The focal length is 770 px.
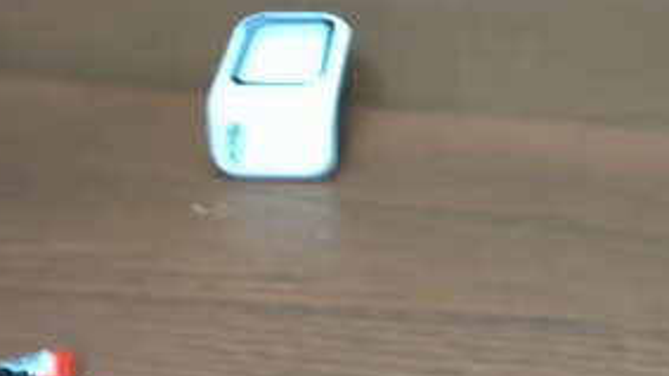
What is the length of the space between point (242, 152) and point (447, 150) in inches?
6.09

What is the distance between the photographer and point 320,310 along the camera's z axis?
0.42 metres

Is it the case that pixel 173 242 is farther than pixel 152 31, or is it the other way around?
pixel 152 31

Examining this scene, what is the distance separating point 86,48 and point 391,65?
1.080 ft

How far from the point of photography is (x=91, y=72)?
0.80 meters

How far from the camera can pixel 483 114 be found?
2.102 feet

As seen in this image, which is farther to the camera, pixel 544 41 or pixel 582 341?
pixel 544 41

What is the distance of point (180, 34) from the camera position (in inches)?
28.87

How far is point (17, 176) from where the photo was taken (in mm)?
603

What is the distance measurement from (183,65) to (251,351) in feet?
1.36

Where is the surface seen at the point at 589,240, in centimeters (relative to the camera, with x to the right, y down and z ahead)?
(15.6, 3.2, 45.9)

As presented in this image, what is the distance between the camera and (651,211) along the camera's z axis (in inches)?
18.88

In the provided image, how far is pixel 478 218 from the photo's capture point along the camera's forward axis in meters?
0.49

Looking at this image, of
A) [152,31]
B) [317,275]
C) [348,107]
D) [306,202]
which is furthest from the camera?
[152,31]

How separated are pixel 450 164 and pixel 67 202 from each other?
0.27 meters

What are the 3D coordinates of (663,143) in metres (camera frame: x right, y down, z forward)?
(0.251, -0.034, 0.563)

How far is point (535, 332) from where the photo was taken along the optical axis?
0.39m
